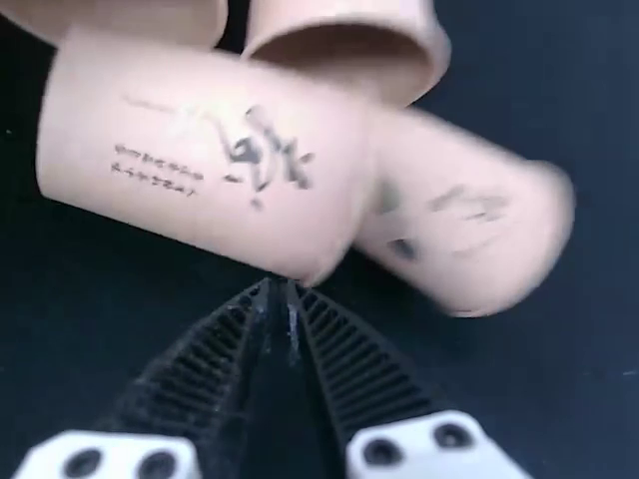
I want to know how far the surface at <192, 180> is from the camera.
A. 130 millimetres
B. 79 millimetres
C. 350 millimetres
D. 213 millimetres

A

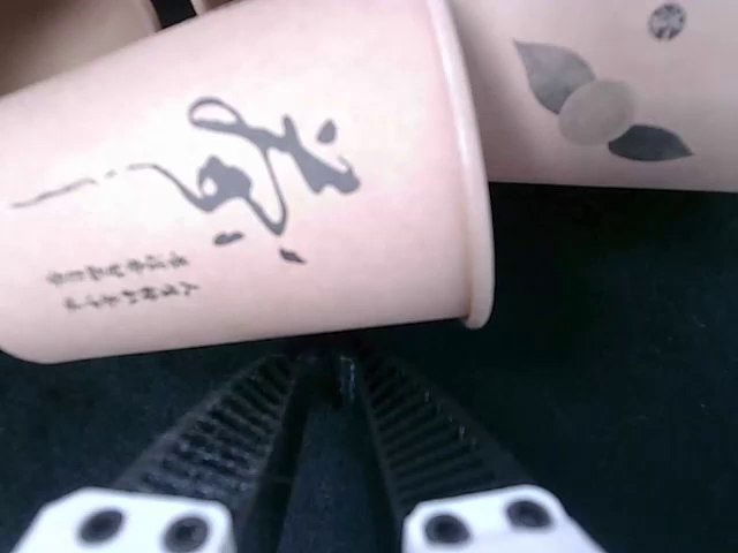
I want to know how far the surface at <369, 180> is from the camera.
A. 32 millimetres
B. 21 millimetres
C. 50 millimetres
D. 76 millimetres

D

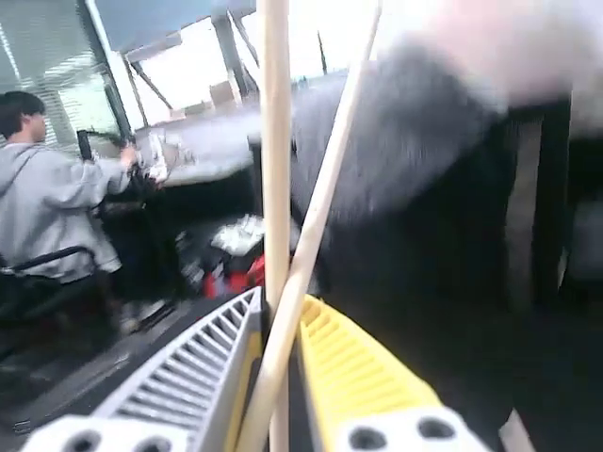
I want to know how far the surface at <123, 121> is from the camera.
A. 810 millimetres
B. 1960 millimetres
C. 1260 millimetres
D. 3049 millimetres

D

